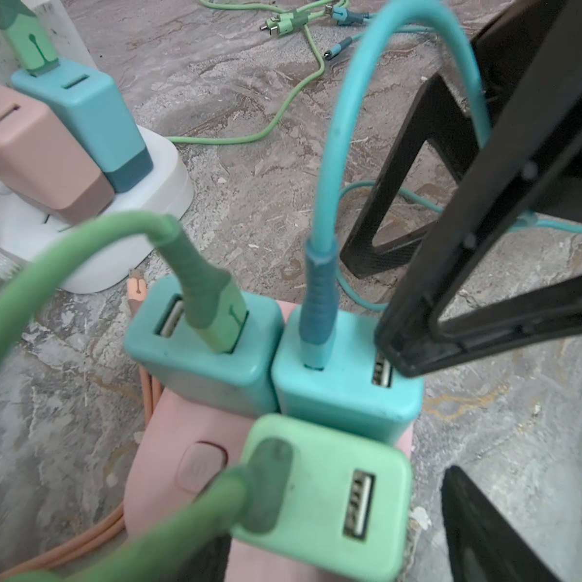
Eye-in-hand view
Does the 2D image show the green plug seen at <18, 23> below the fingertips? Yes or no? No.
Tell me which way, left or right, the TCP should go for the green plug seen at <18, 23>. Going by the photo, left.
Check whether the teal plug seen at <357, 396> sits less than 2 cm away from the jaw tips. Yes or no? No.
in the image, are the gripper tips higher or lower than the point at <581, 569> In the image, the gripper tips appear higher than the point at <581, 569>.
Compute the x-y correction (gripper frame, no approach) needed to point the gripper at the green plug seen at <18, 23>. Move the gripper 12.5 cm left and 12.1 cm up.
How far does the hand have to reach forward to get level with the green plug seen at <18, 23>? Approximately 10.2 cm.
